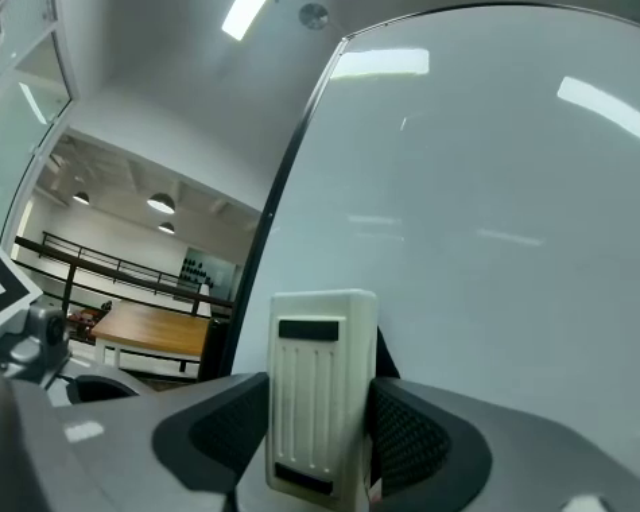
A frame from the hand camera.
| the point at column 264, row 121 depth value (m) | 2.240 |
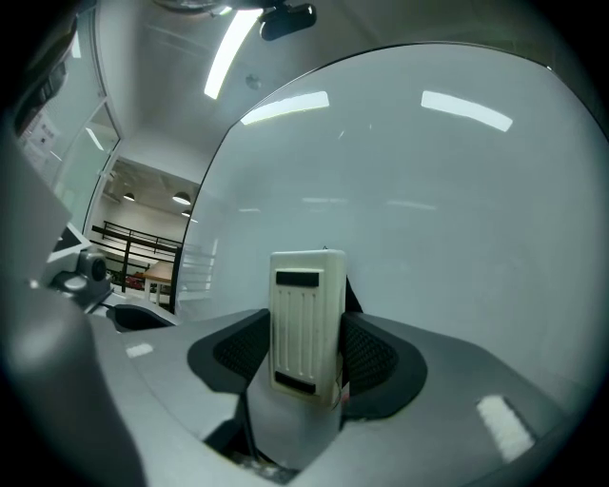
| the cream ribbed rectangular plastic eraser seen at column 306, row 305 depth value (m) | 0.086 |
